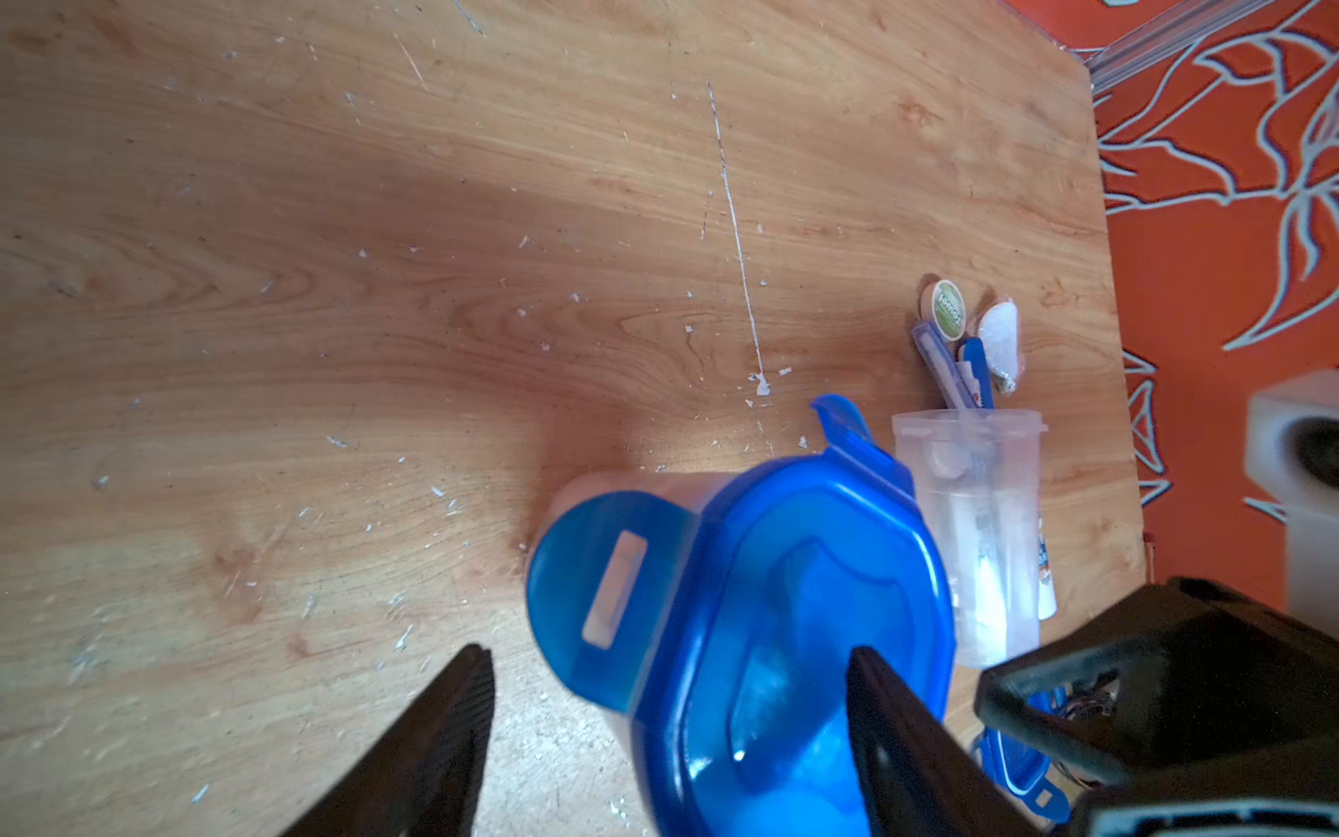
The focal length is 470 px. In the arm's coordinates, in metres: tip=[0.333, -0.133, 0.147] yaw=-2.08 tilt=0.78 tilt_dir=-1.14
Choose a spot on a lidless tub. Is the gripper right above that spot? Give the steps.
Lidless tub: pixel (976, 522)
Spot straight below the gripper: (531, 565)
Error right in the picture ~ 0.251 m
Error up in the picture ~ 0.008 m
Picture right, in the arm's axes = (cos(yaw), sin(yaw)) = (cos(-2.08), sin(-2.08)) = (-0.487, -0.873)
Picture up, in the arm's axes = (-sin(yaw), cos(yaw)) = (0.873, -0.487)
Move = error right * picture right + error up * picture up = 0.251 * (-0.487, -0.873) + 0.008 * (0.873, -0.487) = (-0.115, -0.223) m
Goal = tip + move = (0.333, -0.133) + (-0.115, -0.223) = (0.218, -0.356) m
Length of the move = sqrt((-0.115)**2 + (-0.223)**2) = 0.251 m
Lined up (within 0.02 m)? 0.251 >= 0.02, so no
